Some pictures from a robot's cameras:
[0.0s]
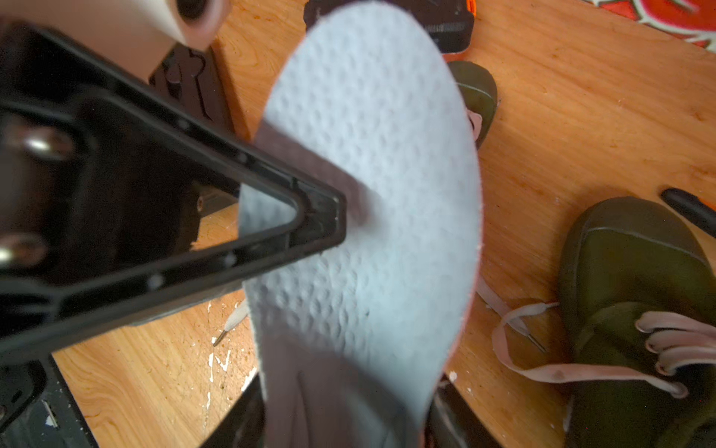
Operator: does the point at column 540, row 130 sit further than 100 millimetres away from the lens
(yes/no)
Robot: Yes.
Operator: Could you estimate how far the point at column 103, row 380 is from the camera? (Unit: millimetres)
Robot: ~245 millimetres.
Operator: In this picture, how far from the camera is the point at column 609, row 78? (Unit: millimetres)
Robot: ~292 millimetres.
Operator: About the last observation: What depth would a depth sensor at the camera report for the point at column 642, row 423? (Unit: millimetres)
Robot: ~143 millimetres.
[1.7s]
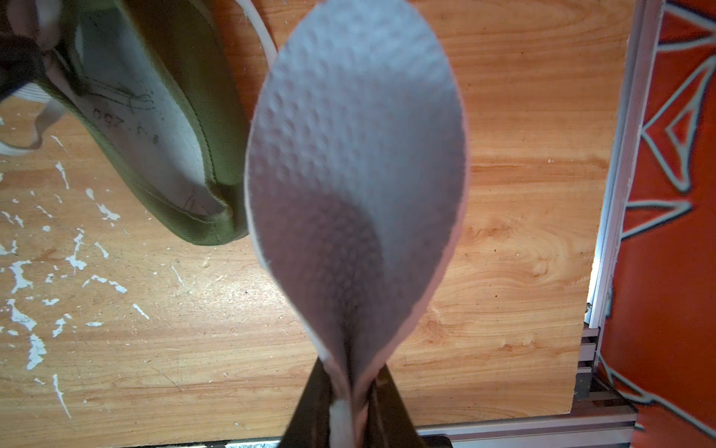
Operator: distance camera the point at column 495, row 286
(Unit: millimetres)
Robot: ~246 millimetres.
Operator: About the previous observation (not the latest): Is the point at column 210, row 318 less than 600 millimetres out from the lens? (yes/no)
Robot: Yes.
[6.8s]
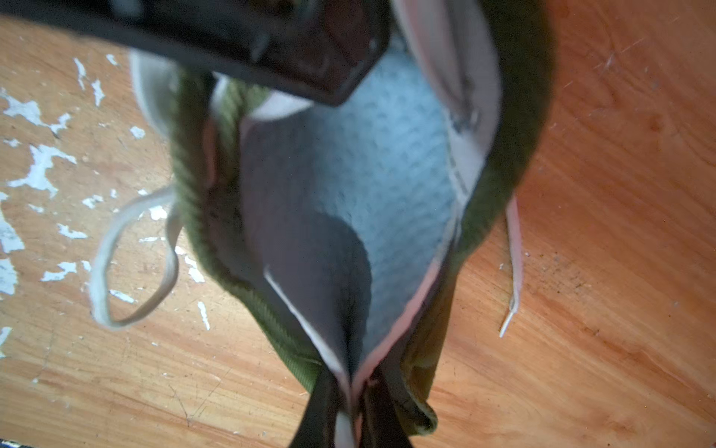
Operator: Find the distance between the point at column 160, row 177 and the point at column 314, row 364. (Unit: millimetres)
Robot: ~119 millimetres.
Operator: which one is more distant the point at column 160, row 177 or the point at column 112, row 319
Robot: The point at column 112, row 319.
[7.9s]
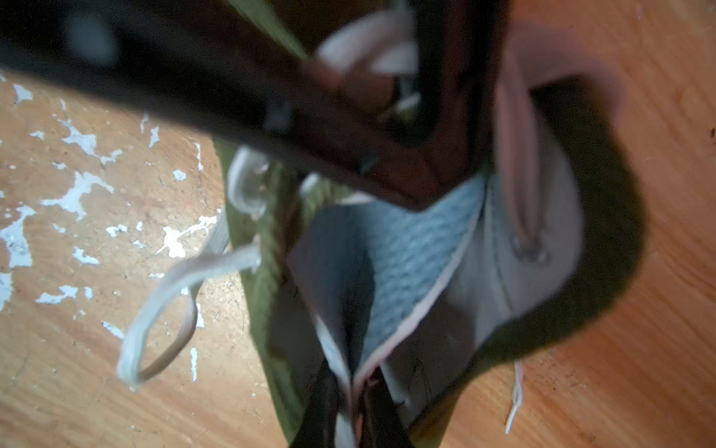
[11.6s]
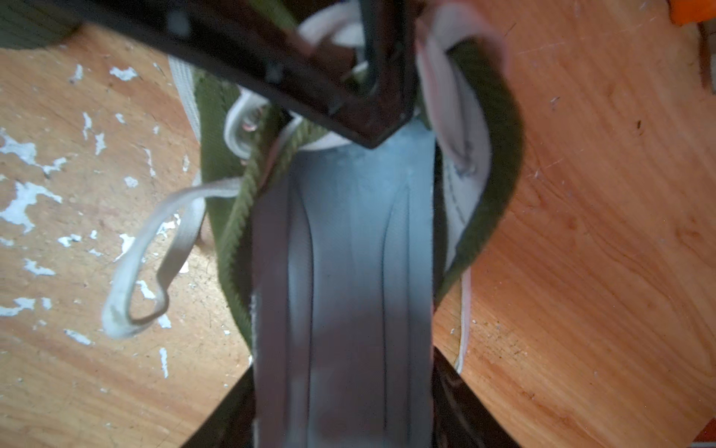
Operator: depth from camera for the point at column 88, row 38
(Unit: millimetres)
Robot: ~119 millimetres.
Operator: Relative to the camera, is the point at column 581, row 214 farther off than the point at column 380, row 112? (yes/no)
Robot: Yes.
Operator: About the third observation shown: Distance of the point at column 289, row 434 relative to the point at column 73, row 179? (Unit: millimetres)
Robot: ~202 millimetres.
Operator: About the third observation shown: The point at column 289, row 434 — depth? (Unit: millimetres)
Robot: ~186 millimetres.
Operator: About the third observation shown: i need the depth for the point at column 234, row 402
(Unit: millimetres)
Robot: ~174 millimetres.
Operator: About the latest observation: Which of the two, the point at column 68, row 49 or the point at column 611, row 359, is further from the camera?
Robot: The point at column 611, row 359.
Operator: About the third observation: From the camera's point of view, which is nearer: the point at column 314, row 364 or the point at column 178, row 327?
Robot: The point at column 314, row 364.
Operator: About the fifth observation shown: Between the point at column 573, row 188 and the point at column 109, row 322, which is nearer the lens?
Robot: The point at column 109, row 322.
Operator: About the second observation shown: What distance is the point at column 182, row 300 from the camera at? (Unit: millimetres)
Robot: ~237 millimetres.
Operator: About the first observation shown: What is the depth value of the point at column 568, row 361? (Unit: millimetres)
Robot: ~212 millimetres.
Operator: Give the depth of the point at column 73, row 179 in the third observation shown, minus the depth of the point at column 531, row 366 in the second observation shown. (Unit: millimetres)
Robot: -138 millimetres.
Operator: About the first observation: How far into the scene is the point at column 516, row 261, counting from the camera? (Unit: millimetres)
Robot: ~240 millimetres.
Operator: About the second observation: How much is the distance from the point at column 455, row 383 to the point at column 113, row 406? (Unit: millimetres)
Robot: ~356 millimetres.
